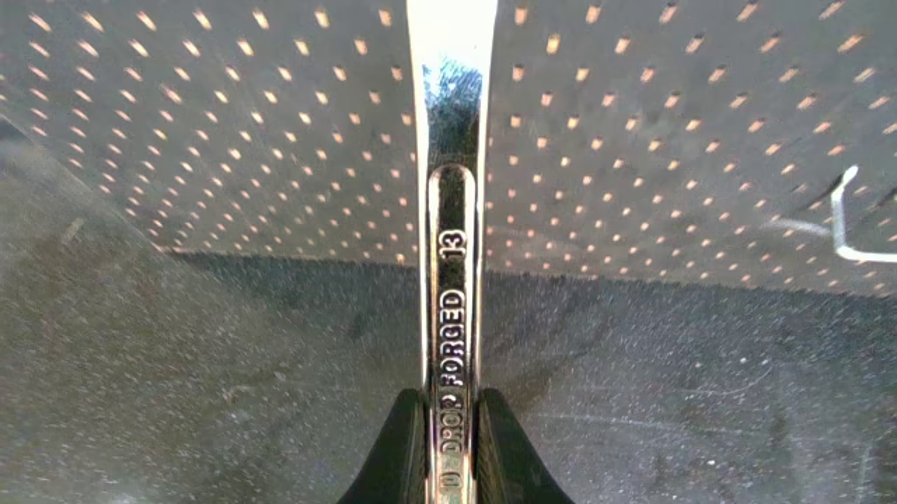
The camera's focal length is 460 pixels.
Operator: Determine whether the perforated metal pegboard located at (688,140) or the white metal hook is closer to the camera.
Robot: perforated metal pegboard
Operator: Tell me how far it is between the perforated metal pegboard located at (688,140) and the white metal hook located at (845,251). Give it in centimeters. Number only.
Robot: 13.2
